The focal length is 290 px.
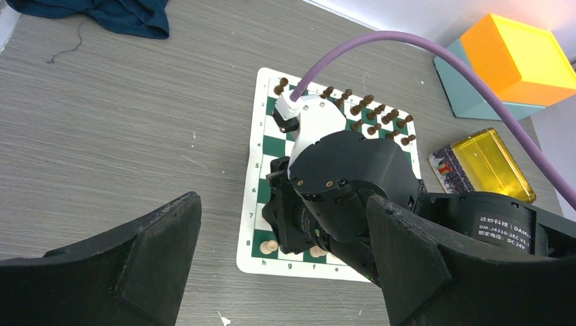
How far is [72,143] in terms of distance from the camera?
352mm

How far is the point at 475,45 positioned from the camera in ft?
2.027

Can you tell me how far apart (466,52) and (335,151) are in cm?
62.2

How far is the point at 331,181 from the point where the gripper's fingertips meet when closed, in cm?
3.7

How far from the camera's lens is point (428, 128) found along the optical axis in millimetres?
617

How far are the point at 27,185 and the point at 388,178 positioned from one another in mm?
379

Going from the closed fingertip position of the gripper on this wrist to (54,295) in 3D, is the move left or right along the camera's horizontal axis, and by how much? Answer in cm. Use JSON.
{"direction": "left", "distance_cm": 4.3}

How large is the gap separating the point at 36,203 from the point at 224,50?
33.5 cm

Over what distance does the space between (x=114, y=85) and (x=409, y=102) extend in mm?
545

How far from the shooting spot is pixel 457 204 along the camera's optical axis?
0.192 metres

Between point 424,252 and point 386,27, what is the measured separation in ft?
2.350

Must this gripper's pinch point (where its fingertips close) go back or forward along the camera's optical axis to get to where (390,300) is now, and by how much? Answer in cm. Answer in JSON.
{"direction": "back", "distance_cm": 3.7}

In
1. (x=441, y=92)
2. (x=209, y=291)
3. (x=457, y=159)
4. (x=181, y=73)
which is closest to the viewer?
(x=209, y=291)

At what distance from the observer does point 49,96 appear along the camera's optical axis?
361 millimetres

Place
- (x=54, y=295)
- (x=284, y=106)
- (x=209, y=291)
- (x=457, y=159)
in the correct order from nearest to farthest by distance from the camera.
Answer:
(x=54, y=295) < (x=284, y=106) < (x=209, y=291) < (x=457, y=159)

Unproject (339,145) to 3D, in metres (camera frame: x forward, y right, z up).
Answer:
(0.192, 0.034, 0.013)

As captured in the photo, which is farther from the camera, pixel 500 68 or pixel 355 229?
pixel 500 68

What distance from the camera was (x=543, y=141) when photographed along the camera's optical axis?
776mm

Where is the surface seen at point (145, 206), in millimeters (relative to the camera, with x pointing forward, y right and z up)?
(359, -175, -51)

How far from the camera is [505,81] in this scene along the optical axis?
565 millimetres

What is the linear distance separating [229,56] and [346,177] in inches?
15.52

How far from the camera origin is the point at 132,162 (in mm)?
371

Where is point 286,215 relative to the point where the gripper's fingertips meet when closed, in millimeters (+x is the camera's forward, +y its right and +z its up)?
(134, 1, -31)

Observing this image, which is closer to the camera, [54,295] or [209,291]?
[54,295]

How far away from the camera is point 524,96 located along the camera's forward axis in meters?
0.601

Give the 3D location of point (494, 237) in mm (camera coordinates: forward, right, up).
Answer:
(165, 117, -41)

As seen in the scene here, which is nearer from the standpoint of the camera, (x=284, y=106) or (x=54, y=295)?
(x=54, y=295)
